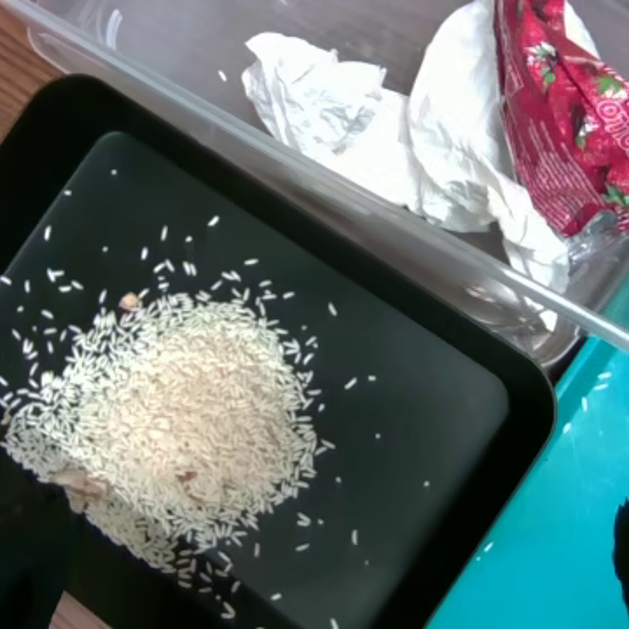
Depth-wise, along the approach, the red snack wrapper lies in front of the fingers by 14.3 cm.
Lining up the fingers on the red snack wrapper means moving them 9.5 cm right and 3.3 cm up.
